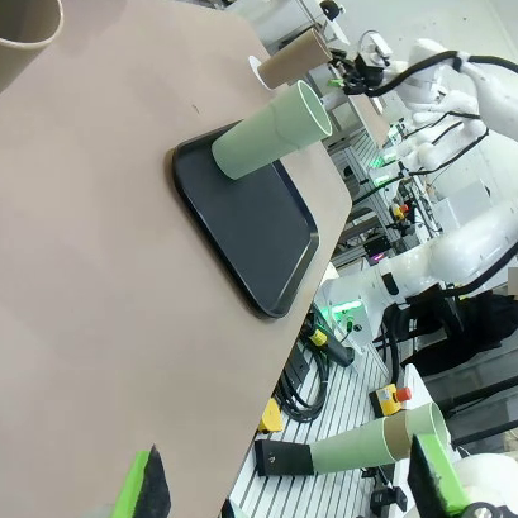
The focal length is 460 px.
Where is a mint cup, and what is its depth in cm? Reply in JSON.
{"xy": [293, 120], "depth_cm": 55.5}
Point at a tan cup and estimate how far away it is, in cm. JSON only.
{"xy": [307, 53], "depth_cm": 92.6}
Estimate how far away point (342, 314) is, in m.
1.11
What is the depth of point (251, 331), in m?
0.55
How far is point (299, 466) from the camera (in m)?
0.76
